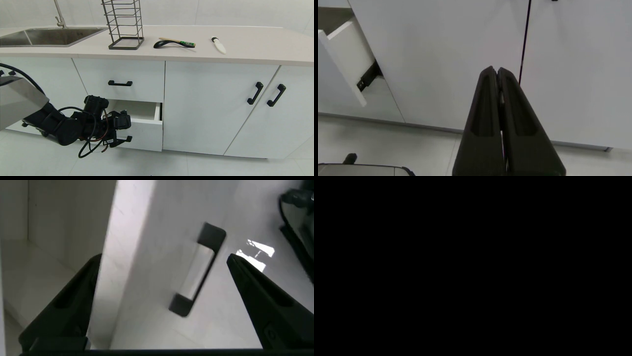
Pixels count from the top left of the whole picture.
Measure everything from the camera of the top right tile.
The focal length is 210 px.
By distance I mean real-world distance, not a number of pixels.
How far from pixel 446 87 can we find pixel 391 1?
24.5 centimetres

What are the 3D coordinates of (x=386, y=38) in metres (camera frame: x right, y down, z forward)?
(-0.205, -0.115, 0.487)

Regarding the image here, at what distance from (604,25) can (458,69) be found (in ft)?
1.048

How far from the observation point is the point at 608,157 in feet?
2.329

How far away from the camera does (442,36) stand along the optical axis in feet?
1.468

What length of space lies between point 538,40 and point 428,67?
10.74 inches

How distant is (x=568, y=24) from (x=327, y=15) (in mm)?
544

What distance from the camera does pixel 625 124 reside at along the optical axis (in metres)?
0.521

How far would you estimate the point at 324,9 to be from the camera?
1.607 ft

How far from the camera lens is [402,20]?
1.446ft

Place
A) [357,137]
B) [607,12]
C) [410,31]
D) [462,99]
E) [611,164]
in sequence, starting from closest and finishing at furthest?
[607,12] < [410,31] < [462,99] < [611,164] < [357,137]

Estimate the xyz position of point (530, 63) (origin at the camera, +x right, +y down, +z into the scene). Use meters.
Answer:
(0.122, -0.053, 0.450)

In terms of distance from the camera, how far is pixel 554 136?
61.9cm

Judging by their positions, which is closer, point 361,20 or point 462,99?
point 361,20

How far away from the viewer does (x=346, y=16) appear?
1.593ft

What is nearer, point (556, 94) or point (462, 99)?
point (556, 94)

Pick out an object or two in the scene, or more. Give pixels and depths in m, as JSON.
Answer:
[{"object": "cabinet doors", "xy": [585, 60], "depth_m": 0.414}]

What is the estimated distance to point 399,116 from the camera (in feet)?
2.365
